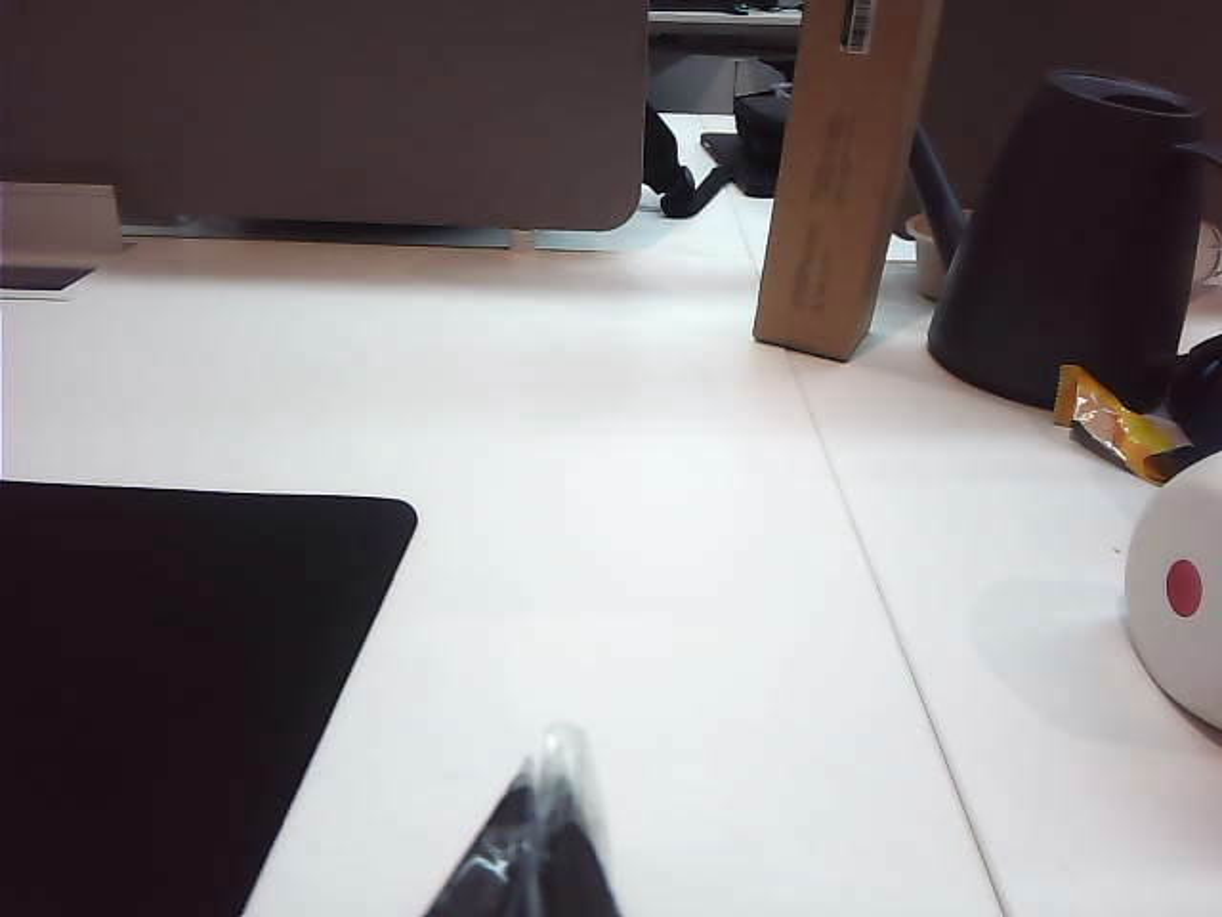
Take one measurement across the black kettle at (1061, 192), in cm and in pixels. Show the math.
Actual size: about 19.0 cm
Opposite edges: (1030, 402), (1079, 71)
Size in pixels = sqrt((1079 - 1030)^2 + (402 - 71)^2) = 335 px
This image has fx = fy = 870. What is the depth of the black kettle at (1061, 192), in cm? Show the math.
Distance from the camera = focal length * actual size / size in pixels = 870 * 19.0 / 335 = 49.3 cm
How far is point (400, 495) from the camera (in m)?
0.416
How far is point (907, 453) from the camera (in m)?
0.470
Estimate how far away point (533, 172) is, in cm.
71.2
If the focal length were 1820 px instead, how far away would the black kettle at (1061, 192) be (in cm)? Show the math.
Distance from the camera = focal length * actual size / size in pixels = 1820 * 19.0 / 335 = 103.2 cm
